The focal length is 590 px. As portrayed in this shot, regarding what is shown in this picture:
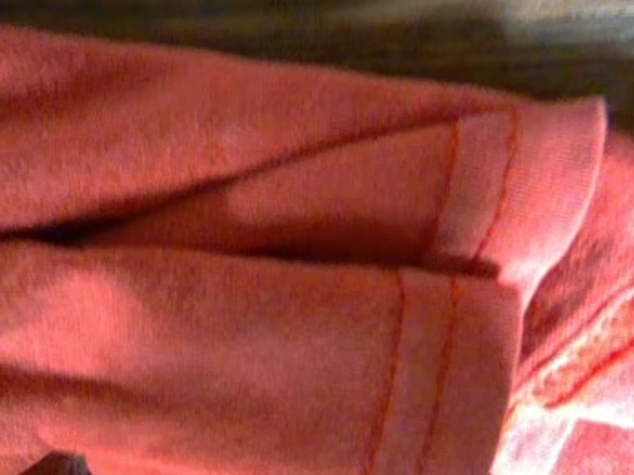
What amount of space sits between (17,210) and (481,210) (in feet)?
0.175

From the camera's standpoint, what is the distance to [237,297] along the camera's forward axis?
0.067 meters

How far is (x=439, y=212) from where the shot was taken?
6.9cm

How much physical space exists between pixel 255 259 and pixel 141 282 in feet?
0.045

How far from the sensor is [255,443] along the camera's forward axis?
0.072 metres

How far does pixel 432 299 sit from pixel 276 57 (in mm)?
39

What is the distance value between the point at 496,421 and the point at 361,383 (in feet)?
0.055

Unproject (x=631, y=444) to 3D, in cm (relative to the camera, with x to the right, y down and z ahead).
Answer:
(4.5, 3.0, 8.8)

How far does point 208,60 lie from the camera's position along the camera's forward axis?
6.9cm

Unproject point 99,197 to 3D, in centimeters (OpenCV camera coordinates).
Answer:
(-2.6, -0.5, 6.7)

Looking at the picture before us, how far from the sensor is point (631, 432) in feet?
0.283

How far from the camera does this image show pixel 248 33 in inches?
3.17

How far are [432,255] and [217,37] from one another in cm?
4.1

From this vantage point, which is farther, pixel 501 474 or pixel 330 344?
pixel 501 474

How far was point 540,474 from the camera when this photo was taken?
9.5 centimetres

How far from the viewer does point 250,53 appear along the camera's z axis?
0.082 meters

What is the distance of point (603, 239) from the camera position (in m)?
0.069

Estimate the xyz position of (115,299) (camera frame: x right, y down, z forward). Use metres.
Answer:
(-0.023, 0.007, 0.066)

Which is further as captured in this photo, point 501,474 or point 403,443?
point 501,474

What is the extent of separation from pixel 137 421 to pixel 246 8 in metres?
0.056
